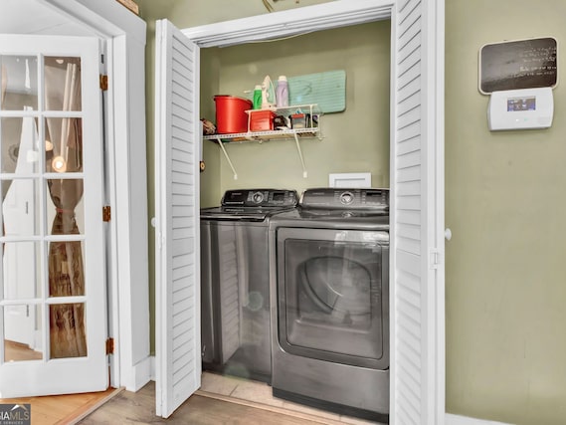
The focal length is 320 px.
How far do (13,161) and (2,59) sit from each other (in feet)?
1.93

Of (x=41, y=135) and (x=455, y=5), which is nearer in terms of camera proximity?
(x=455, y=5)

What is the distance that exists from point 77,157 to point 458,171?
2121 mm

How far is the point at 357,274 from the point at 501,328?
702 millimetres

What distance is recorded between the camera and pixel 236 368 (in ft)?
6.71

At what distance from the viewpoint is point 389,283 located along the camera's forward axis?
1.61m

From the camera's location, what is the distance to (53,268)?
191cm

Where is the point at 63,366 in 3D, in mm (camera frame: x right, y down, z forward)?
(-1289, 905, 1907)

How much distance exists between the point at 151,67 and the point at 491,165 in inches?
80.9

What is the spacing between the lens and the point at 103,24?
1805mm

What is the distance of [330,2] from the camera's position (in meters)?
1.69

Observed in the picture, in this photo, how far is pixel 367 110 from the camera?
87.5 inches

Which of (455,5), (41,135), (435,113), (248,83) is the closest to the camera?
(435,113)

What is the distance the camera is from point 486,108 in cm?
151

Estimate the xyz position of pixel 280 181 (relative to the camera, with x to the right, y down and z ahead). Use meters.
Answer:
(-0.02, -0.24, 2.47)

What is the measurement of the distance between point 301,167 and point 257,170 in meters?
0.36

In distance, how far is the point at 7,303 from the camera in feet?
6.05

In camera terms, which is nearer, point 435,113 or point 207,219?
point 435,113

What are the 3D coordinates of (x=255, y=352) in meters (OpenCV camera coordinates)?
(-0.17, 0.86, 1.99)

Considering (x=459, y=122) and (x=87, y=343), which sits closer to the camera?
(x=459, y=122)

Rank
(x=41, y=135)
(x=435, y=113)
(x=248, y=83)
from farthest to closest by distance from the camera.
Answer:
(x=248, y=83)
(x=41, y=135)
(x=435, y=113)

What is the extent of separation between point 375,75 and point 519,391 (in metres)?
1.96

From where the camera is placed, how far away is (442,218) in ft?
4.28
